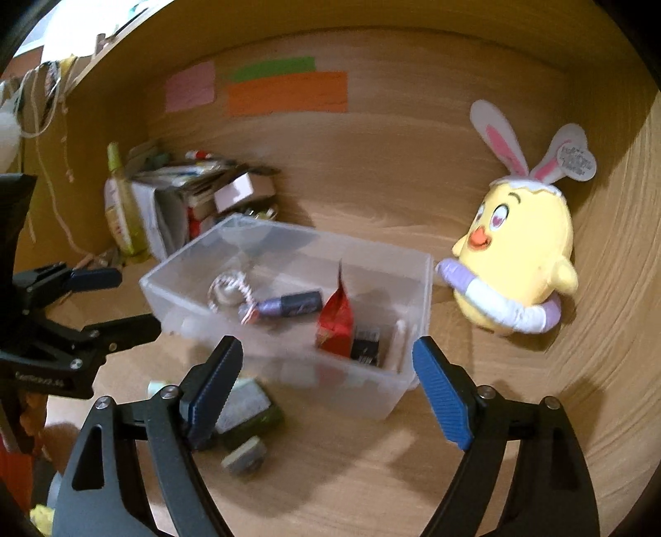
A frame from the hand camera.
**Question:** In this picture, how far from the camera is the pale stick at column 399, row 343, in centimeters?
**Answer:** 25.2 cm

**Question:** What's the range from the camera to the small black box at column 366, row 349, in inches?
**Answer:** 9.4 in

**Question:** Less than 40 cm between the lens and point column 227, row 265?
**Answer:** yes

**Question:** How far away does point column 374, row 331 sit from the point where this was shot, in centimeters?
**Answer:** 26.6 cm

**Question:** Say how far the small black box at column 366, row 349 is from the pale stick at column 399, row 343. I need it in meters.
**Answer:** 0.039 m

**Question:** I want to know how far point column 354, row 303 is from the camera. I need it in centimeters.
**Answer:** 30.5 cm

